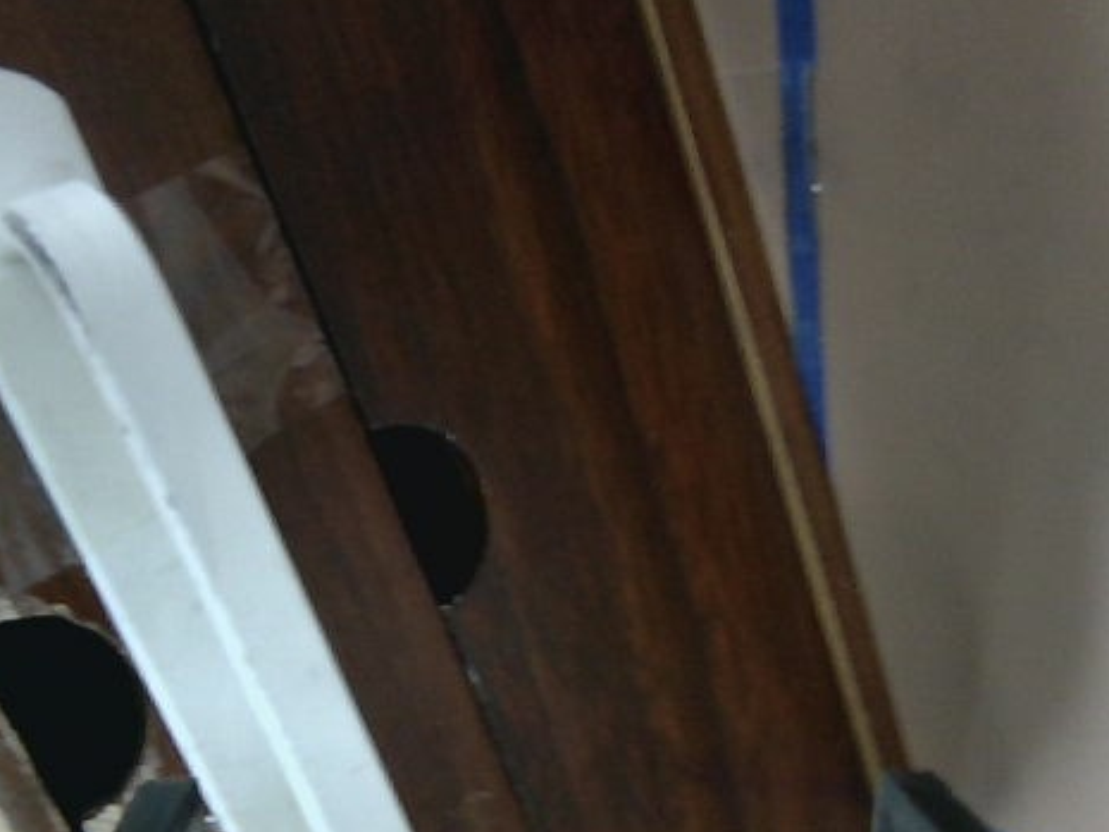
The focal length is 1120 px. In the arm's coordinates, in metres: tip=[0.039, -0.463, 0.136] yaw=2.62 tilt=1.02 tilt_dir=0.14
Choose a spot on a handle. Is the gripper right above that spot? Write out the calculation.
Handle: at (41, 263)
Going straight down, the gripper lands at: (1094, 394)
Offset right in the image: about -0.080 m
Offset up in the image: about 0.057 m
Image right, in the arm's axes = (cos(yaw), sin(yaw)) = (cos(2.62), sin(2.62)) = (-0.867, 0.498)
Image up, in the arm's axes = (-sin(yaw), cos(yaw)) = (-0.498, -0.867)
Move = offset right * image right + offset up * image up = -0.080 * (-0.867, 0.498) + 0.057 * (-0.498, -0.867) = (0.041, -0.089) m
Goal = tip + move = (0.039, -0.463) + (0.041, -0.089) = (0.080, -0.552) m
Length of the move = sqrt(0.041^2 + (-0.089)^2) = 0.098 m
Lined up (within 0.02 m)? 0.098 >= 0.02, so no
